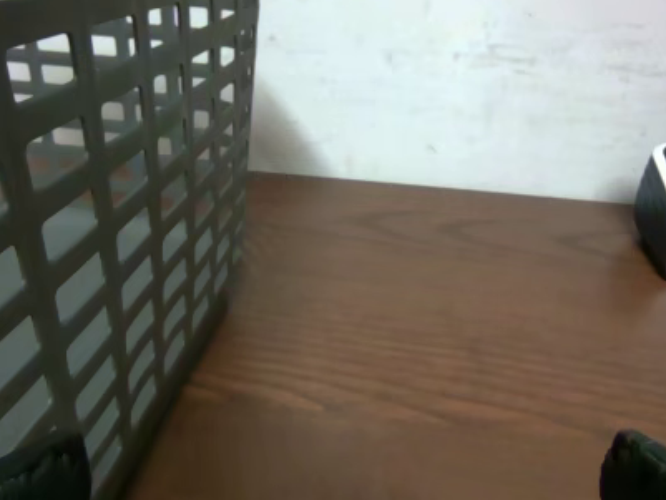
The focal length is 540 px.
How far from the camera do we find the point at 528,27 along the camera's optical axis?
53.6cm

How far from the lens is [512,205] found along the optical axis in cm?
59.4

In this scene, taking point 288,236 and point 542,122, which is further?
point 542,122

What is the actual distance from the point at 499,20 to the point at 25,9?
0.500 m

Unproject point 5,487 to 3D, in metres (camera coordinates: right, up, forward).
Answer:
(-0.047, -0.034, 0.076)

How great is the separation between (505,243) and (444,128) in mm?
156

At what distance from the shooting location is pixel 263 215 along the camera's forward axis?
55.3cm

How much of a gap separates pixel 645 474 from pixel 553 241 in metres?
0.476

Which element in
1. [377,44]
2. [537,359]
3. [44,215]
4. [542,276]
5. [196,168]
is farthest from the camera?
[377,44]

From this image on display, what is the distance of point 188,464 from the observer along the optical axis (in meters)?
0.291

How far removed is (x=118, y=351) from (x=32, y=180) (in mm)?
94

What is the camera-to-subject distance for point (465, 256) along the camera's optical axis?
493 mm

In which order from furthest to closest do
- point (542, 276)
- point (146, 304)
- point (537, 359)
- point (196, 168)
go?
point (542, 276)
point (537, 359)
point (196, 168)
point (146, 304)

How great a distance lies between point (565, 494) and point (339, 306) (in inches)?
8.02

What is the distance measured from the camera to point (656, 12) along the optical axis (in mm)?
513

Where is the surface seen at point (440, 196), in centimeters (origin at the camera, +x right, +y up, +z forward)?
(12.1, 5.9, 60.7)

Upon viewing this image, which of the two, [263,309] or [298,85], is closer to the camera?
[263,309]

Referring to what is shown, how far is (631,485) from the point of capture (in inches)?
3.32

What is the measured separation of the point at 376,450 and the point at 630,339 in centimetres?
22.3

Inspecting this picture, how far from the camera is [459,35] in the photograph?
54.9 cm

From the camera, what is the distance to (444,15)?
54.2 centimetres

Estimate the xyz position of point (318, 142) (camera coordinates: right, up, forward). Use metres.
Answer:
(-0.017, 0.124, 0.626)

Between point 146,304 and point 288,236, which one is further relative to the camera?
point 288,236
